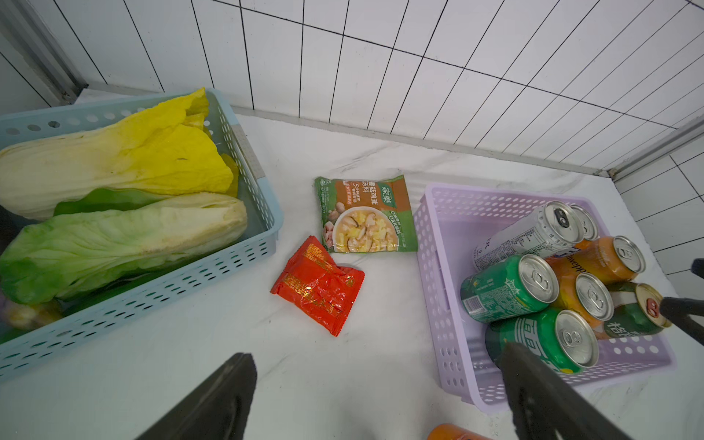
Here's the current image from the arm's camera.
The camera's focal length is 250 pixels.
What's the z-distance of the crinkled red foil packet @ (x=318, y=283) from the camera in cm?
~30.5 cm
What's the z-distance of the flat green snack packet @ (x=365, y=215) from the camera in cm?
~37.3 cm
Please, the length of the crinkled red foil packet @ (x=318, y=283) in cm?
~9.7 cm
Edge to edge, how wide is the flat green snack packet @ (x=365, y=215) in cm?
~14.1 cm
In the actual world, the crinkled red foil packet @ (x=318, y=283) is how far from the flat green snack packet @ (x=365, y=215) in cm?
~12.1 cm
